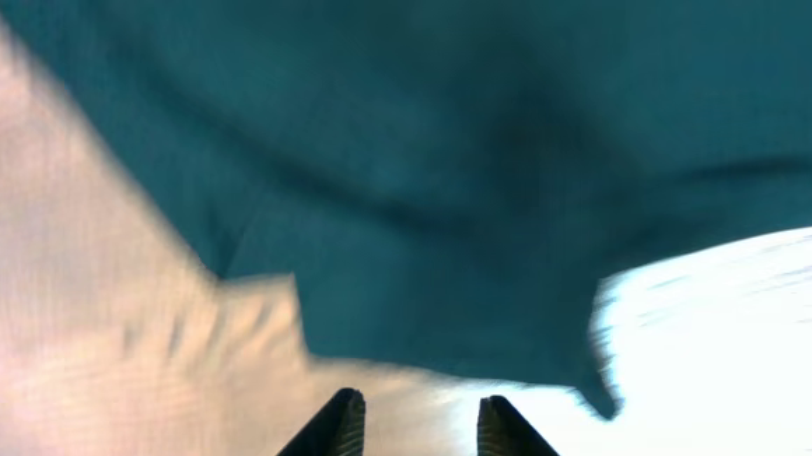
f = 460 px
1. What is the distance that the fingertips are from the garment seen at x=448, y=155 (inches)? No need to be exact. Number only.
5
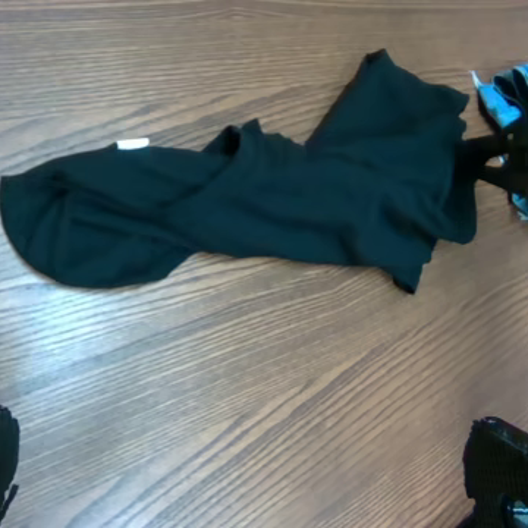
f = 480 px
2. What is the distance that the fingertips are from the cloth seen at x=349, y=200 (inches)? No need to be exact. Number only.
16
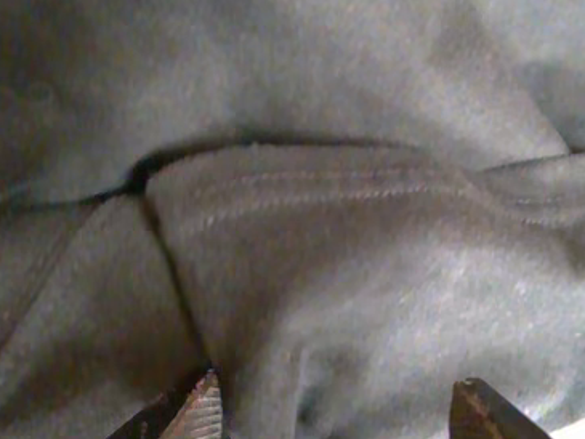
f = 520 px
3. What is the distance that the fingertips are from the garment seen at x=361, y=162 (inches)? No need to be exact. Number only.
2
